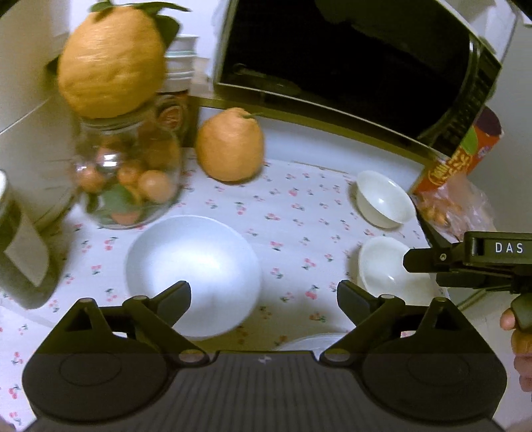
the large orange citrus fruit width (cm) = 8.3
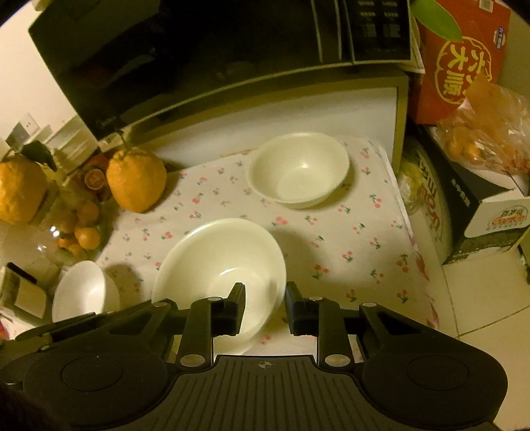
the smaller bowl at pixel (298, 169) width (cm) = 11.4
